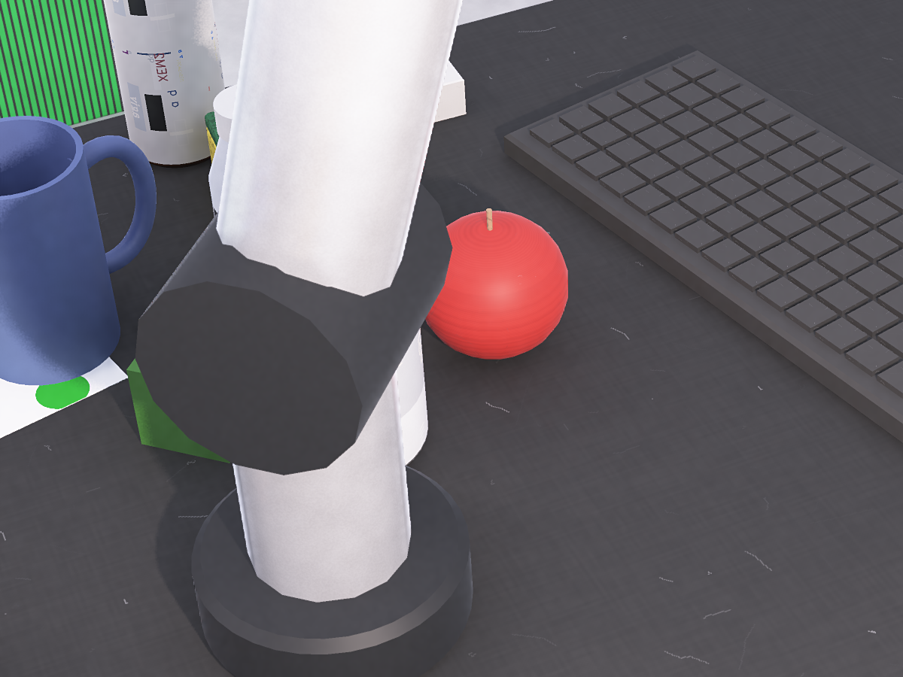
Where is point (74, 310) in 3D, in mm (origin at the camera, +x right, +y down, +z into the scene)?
(-167, -13, 881)

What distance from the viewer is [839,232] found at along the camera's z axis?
92.8cm

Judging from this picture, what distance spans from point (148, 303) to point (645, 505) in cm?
26.9

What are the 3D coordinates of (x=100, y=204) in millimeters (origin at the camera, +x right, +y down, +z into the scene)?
(-178, -68, 1007)

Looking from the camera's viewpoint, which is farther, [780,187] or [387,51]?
[780,187]

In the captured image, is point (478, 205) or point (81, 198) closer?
point (81, 198)

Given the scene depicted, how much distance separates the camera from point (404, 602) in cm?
73.6

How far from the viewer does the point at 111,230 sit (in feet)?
3.245

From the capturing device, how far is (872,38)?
3.582 feet

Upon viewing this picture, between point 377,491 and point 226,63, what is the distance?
6.704 ft

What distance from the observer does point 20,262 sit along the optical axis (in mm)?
854

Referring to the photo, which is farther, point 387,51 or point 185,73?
point 185,73

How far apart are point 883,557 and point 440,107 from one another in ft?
1.231

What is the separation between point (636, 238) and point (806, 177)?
0.298 feet

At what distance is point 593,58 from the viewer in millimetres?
1091

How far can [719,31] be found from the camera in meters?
1.106

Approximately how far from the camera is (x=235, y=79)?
8.729 feet
